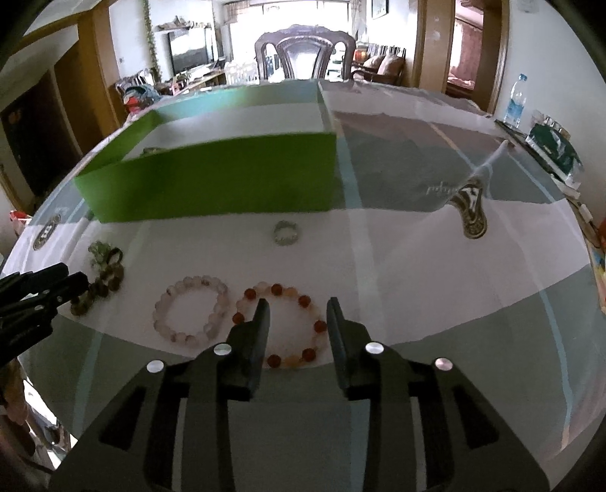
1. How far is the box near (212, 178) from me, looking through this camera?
17.2 cm
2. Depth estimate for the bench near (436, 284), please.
15.1 cm
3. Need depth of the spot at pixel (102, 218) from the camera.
20.2 cm
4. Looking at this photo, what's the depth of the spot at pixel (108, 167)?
15.0 cm
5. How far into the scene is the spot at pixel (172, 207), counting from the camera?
19.6 cm
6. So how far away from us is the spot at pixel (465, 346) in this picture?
11.8 cm
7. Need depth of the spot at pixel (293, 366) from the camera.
12.2 cm
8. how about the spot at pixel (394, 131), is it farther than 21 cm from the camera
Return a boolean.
True
